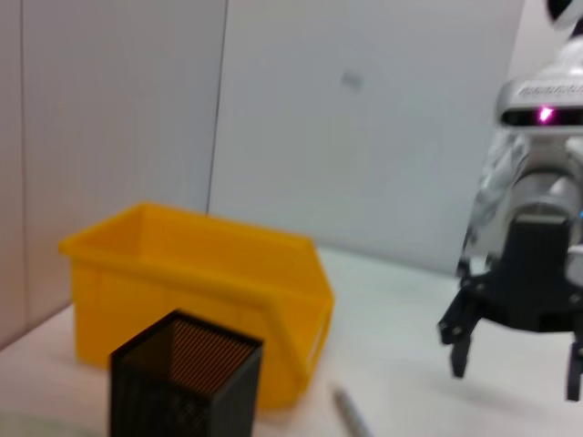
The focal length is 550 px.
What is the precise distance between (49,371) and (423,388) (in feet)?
1.115

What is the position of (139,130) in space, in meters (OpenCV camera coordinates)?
(-0.169, -0.105, 0.646)

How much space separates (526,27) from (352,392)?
6.645 ft

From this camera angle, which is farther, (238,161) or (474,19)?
(238,161)

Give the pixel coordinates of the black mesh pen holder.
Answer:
(187, 378)

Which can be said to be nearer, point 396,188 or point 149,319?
point 149,319

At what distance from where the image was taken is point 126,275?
0.446 meters

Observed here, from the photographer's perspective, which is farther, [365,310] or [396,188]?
[396,188]

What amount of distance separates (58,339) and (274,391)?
0.723 feet

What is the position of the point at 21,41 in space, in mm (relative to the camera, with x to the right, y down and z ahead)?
(-212, -144, 450)

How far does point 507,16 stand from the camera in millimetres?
720

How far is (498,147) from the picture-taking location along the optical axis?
6.313 feet

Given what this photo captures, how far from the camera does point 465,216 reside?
0.801m

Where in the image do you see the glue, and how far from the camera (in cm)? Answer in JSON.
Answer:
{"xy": [351, 415], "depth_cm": 46.3}

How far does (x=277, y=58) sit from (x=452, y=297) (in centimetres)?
41.2

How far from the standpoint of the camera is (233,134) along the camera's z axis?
33.27 inches

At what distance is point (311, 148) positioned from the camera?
824 mm

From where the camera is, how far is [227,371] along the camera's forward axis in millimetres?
389

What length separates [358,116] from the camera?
2.609 feet
